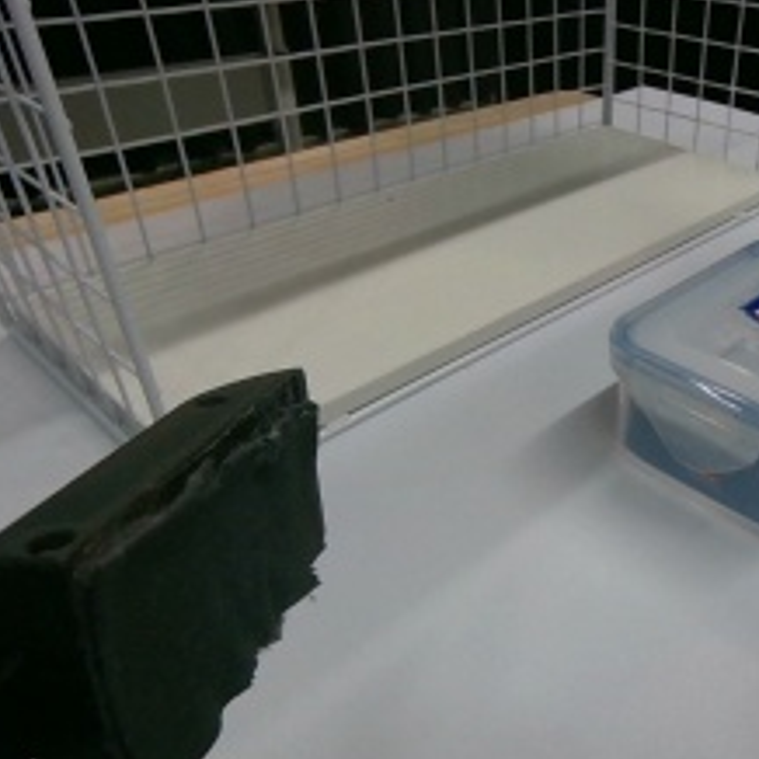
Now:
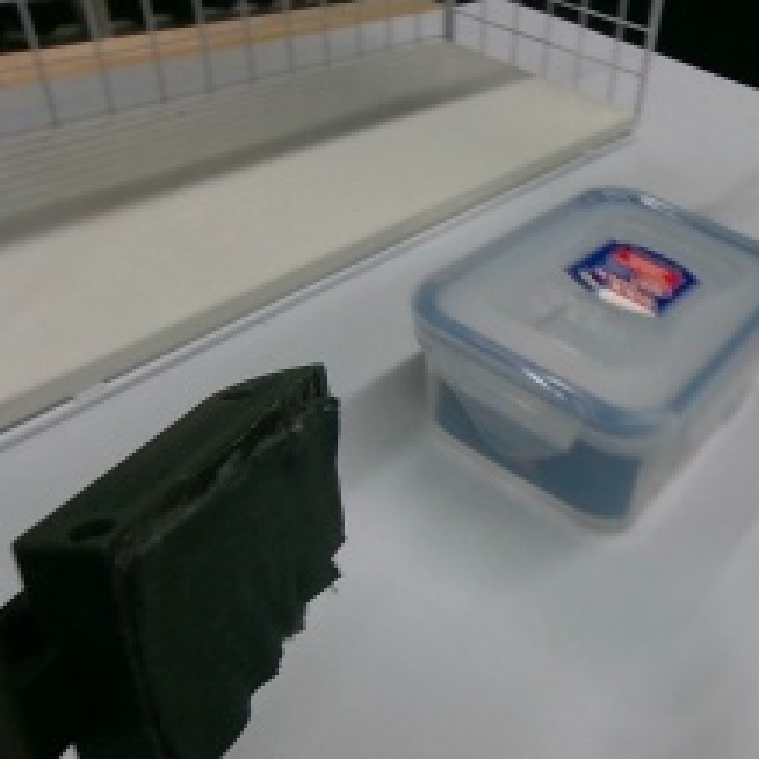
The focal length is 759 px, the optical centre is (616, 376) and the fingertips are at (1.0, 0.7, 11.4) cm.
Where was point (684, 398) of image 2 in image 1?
out of view
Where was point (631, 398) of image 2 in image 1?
out of view
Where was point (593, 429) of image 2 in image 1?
out of view
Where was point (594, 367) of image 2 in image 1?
out of view
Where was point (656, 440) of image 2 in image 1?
out of view
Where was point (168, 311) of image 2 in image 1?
[401, 354]
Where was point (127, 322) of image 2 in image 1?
[367, 363]
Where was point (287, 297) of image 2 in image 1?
[493, 342]
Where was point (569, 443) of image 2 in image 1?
[754, 457]
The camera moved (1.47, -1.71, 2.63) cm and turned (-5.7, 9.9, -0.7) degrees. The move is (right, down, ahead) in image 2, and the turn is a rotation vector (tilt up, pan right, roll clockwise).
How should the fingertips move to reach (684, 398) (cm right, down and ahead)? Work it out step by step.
In image 1: out of view, so can't triangulate
Estimated depth ≈ 21.0 cm
Right of the camera = (x - centre x) · depth / focal length = (684 - 616) · 21.0 / 759 = 1.9 cm
Down from the camera = (y - centre y) · depth / focal length = (398 - 376) · 21.0 / 759 = 0.6 cm
Offset = (right, down, depth) - fingertips = (1.9, 0.6, 21.0) - (1.0, 0.7, 11.4) = (0.9, -0.1, 9.6) cm
Would closing now pinch that exact spot? no
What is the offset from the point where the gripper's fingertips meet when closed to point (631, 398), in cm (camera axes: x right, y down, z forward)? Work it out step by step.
In image 1: out of view, so can't triangulate
Estimated depth ≈ 20.5 cm
Right of the camera = (x - centre x) · depth / focal length = (631 - 616) · 20.5 / 759 = 0.4 cm
Down from the camera = (y - centre y) · depth / focal length = (398 - 376) · 20.5 / 759 = 0.6 cm
Offset = (right, down, depth) - fingertips = (0.4, 0.6, 20.5) - (1.0, 0.7, 11.4) = (-0.6, -0.1, 9.1) cm
Would closing now pinch that exact spot? no
